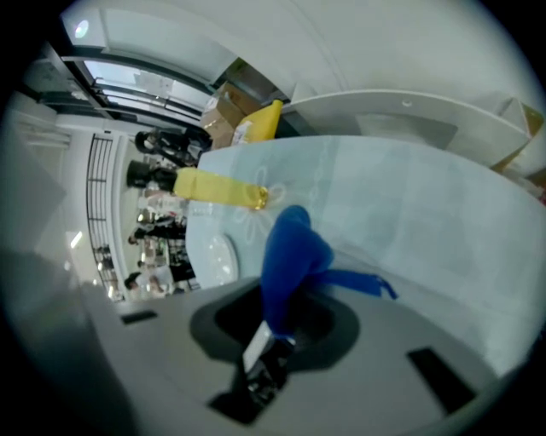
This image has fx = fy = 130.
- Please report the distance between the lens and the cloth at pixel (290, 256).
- The cloth at pixel (290, 256) sits about 78 millimeters away.
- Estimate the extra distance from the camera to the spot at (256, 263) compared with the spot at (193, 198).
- The gap is 96 millimeters.
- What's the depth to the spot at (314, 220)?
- It's 168 millimeters away.
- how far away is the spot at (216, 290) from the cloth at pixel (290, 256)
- ~52 millimeters
